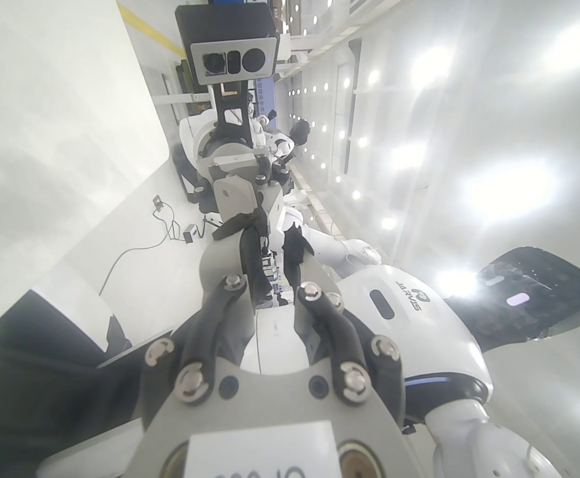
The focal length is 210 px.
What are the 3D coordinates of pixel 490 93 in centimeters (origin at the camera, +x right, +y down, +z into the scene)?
(347.6, -255.7, 385.0)

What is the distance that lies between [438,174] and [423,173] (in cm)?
33.8

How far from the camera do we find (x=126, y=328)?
1246 mm

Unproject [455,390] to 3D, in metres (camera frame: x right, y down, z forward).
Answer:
(0.274, 0.251, 0.364)

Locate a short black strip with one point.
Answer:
[226, 229]

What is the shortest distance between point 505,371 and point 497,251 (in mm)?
2086

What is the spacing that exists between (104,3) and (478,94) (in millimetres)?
5623

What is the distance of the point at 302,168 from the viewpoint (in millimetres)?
8372

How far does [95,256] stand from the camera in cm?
110.0

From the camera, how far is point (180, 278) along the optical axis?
2103 millimetres

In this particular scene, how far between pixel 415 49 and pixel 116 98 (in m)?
6.642

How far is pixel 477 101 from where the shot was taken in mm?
4011

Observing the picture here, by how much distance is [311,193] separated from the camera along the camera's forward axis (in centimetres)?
794.6

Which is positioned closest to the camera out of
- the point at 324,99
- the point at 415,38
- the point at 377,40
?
the point at 415,38

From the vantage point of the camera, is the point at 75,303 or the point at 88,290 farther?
the point at 88,290

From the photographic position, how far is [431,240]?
5.082 metres

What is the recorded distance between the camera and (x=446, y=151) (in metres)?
4.556

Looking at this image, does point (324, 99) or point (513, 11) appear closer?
point (513, 11)
